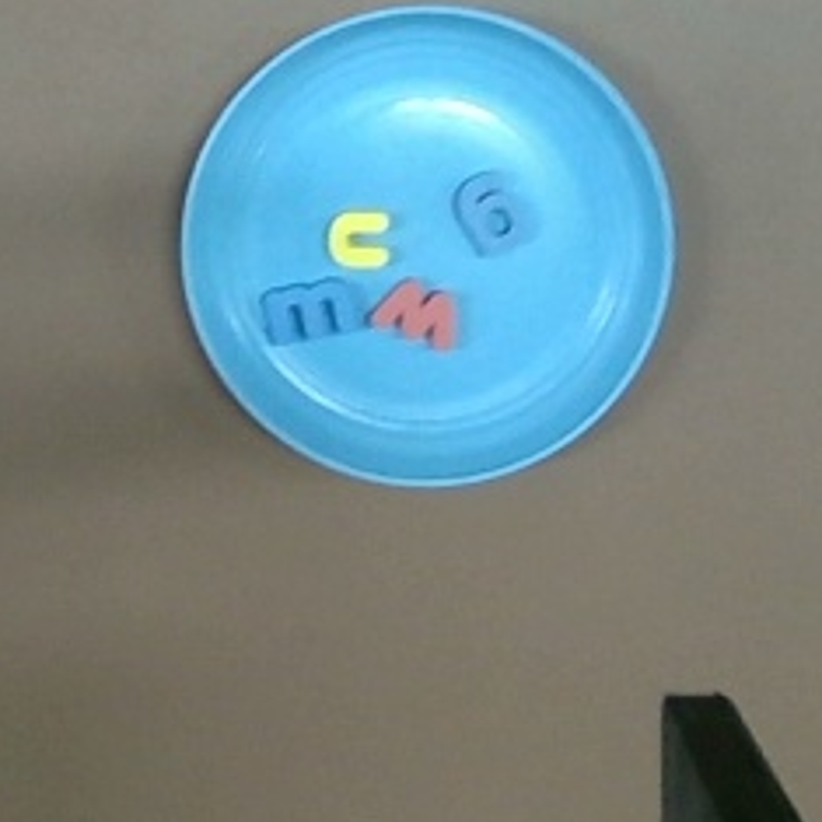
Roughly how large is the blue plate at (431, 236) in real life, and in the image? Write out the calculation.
Physical span: about 19.7 cm
Opposite edges: (183, 246), (673, 246)
Apparent span = 673 - 183 = 490 px
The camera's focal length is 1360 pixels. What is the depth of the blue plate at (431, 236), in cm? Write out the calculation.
Depth = focal length * physical span / apparent span = 1360 * 19.7 / 490 = 54.7 cm
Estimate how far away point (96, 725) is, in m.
0.611
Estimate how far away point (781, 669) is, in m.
0.595
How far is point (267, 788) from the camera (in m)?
0.613
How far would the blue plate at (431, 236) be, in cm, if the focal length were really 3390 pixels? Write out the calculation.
Depth = focal length * physical span / apparent span = 3390 * 19.7 / 490 = 136.3 cm
